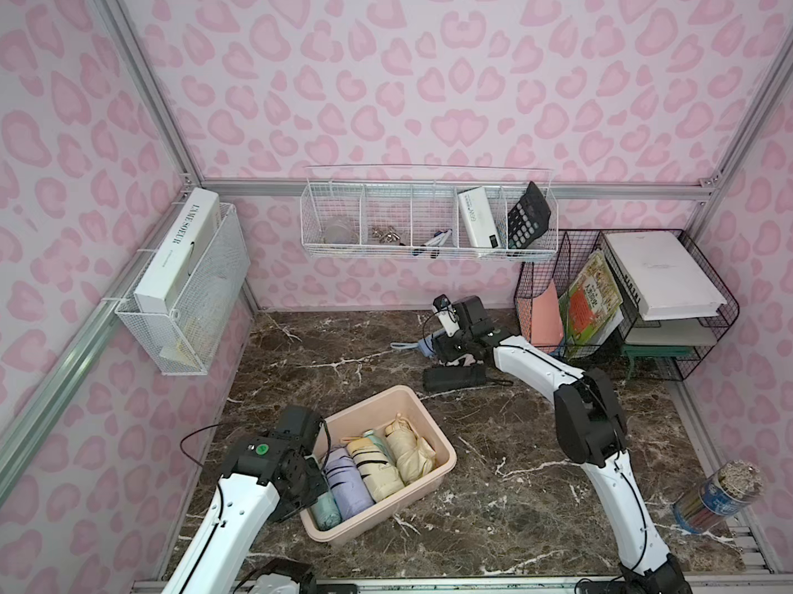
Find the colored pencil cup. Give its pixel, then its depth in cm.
(704, 505), 75.9 cm
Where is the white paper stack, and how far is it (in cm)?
(663, 275), 95.9 cm
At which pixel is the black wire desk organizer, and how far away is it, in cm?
(670, 349), 99.2 cm
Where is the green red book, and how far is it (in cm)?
(592, 302), 104.1 cm
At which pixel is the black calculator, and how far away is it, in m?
(529, 217), 0.931 m
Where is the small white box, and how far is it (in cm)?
(482, 229), 94.1 cm
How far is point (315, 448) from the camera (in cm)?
64.5
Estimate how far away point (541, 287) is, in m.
1.218
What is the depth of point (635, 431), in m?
0.977
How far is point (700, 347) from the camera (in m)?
1.008
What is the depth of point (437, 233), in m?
1.012
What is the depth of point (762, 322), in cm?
88.0
